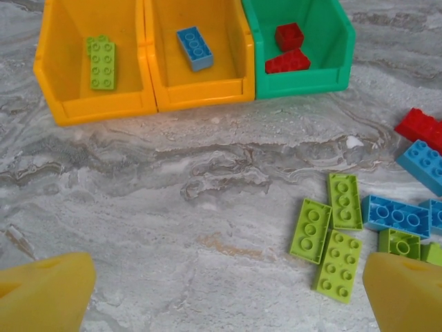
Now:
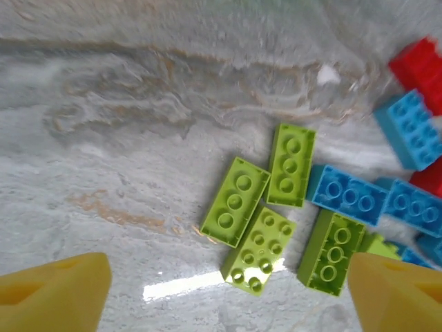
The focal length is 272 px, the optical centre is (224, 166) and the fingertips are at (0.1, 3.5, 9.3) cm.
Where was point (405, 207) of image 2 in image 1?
out of view
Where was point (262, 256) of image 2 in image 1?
[341, 268]
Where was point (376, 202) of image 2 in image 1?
[421, 218]
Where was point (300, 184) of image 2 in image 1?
[356, 213]
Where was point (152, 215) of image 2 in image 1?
[253, 247]
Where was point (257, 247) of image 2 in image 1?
[336, 259]
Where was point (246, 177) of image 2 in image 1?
[314, 211]
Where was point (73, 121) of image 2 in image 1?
[197, 190]
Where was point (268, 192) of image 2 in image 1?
[333, 220]
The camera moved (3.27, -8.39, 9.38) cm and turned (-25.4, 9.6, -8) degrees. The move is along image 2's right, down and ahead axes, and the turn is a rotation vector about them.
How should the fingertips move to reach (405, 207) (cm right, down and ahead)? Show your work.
Same point in image 1: out of view, so can't triangulate
Estimated depth ≈ 22.5 cm
Right of the camera ≈ 15.2 cm
Down from the camera ≈ 3.5 cm
Offset = (right, down, depth) − fingertips = (15.2, 3.5, 22.5) − (0.1, 3.5, 9.3) = (15.1, 0.0, 13.2) cm
Is that point where the fingertips would close? no
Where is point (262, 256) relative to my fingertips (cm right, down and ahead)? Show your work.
Same point in image 1: (341, 268)
Lens distortion: small
Corrected for the turn = (341, 268) rotated by (25.4, -9.6, 8) degrees = (278, 152)
Disparity in y = 152 − 256 = -104 px
Pixels from centre = 152 − 166 = -14 px
Depth = (focal length × move down − pixels from centre × move ahead) / disparity = (272 × (-8.39) − (-14) × 9.38) / (-104) = (-2282.08 − (-131.32)) / (-104) = -2150.76 / (-104) = 20.7 cm
Right of the camera = (x − centre x) × depth / focal length = (262 − 224) × 20.7 / 272 = 2.9 cm
Down from the camera = (y − centre y) × depth / focal length = (256 − 166) × 20.7 / 272 = 6.8 cm
Offset = (right, down, depth) − fingertips = (2.9, 6.8, 20.7) − (0.1, 3.5, 9.3) = (2.8, 3.3, 11.4) cm
Is that point where the fingertips would close? no
